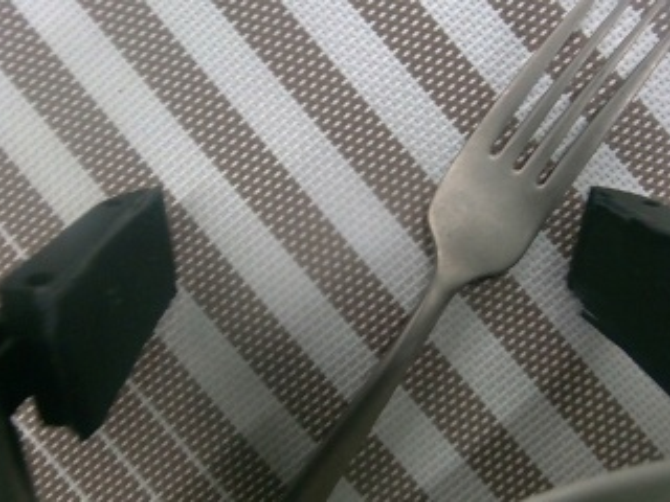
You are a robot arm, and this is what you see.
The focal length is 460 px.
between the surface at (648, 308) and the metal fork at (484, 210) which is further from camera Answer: the metal fork at (484, 210)
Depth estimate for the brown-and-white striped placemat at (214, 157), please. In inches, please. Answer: 3.8 in
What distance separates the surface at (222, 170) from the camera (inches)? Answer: 3.8 in
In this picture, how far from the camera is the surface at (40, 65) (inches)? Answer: 3.9 in
